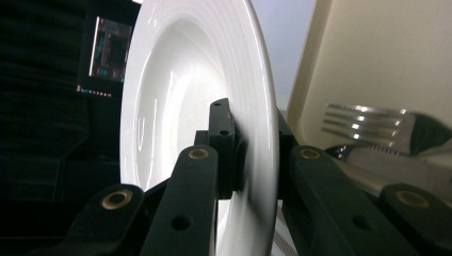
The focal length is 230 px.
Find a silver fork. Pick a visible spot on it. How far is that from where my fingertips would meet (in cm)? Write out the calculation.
Where the fingertips would meet: pixel (236, 118), depth ≈ 10.8 cm
Silver fork: pixel (401, 130), depth ≈ 13.1 cm
Forward = object depth − fingertip depth = 13.1 − 10.8 = 2.3 cm
Right of the fingertips ≈ 9.6 cm
Down from the fingertips ≈ 0.6 cm
Straight-line distance = √(forward² + right² + down²) = √(2.3² + 9.6² + 0.6²) = 9.9 cm
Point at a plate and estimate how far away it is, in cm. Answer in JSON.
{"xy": [198, 61], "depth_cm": 17.8}
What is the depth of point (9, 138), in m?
1.75
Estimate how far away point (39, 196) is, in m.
1.90
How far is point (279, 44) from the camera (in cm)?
27.6
